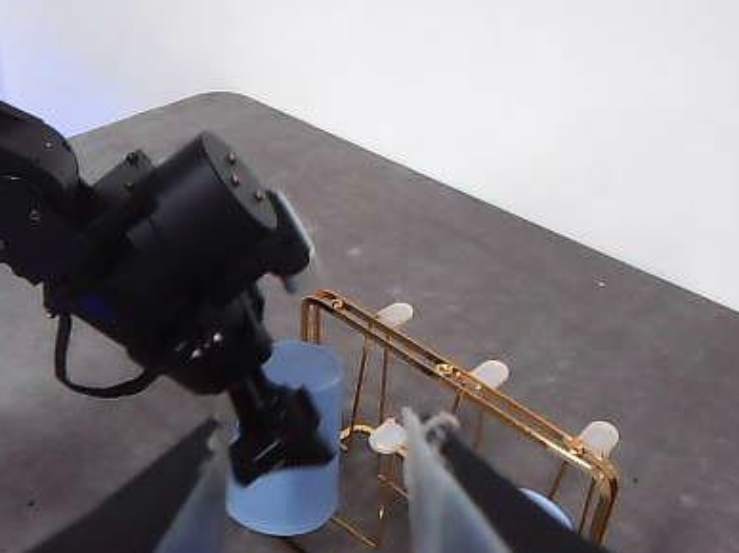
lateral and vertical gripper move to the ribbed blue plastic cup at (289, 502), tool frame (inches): left by 1, down by 10
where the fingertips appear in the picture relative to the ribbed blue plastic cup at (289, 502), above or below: above
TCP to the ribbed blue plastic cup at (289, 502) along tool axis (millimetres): 340
